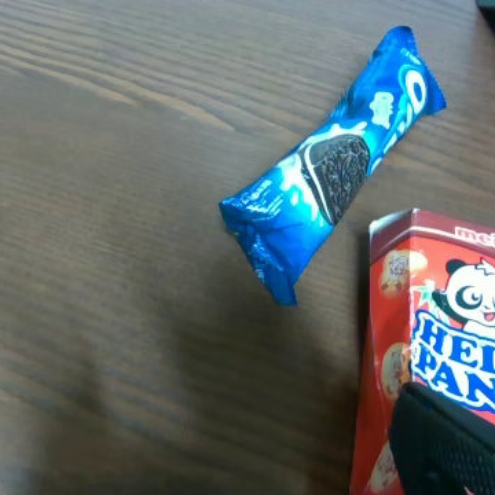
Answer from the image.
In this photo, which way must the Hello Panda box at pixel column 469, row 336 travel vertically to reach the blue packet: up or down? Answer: up
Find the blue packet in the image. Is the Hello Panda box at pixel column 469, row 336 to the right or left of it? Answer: right
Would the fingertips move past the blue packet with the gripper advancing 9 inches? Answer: yes
